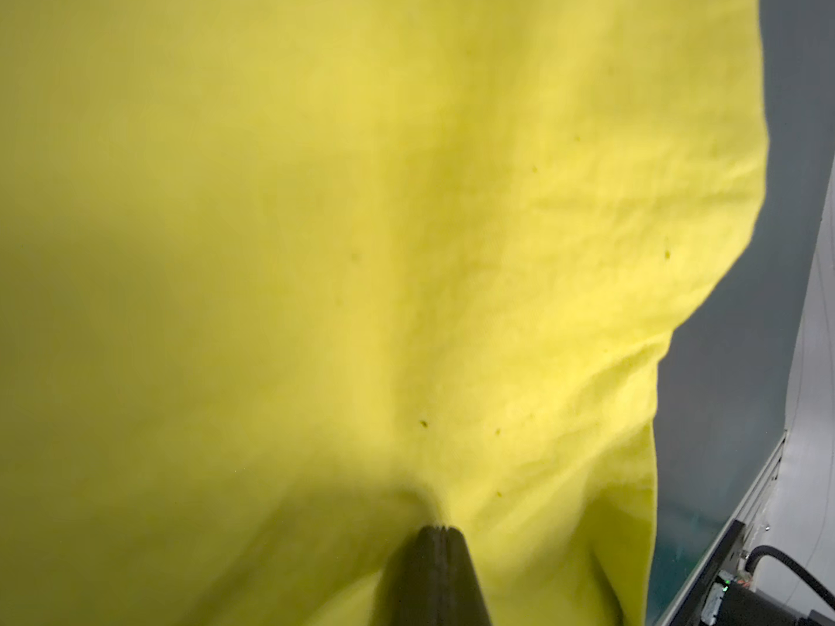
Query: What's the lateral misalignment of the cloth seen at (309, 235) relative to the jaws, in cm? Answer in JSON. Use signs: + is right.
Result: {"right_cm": -2.0}
